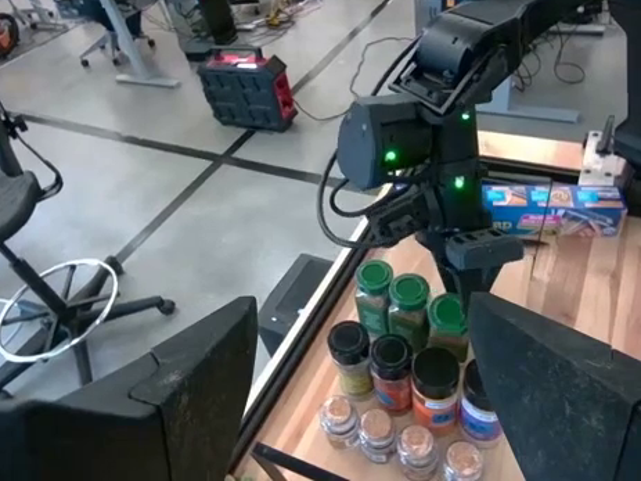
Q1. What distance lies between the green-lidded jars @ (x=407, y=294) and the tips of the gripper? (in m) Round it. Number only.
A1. 0.40

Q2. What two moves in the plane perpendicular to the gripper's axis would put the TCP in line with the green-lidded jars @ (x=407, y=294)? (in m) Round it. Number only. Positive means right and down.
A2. [0.09, 0.17]

